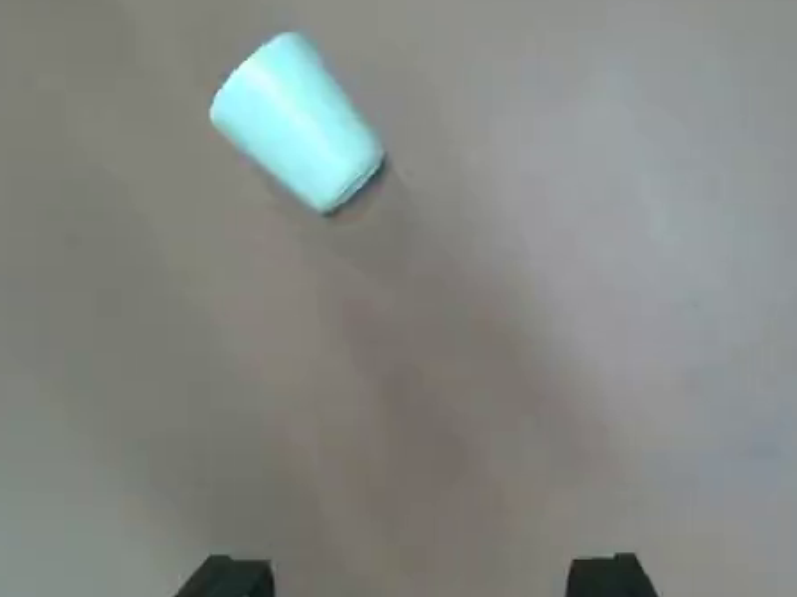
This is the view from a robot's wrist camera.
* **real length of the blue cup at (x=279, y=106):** 0.091 metres.
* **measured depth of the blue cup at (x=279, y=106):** 0.382 metres.
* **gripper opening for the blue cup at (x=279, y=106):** 0.064 metres.
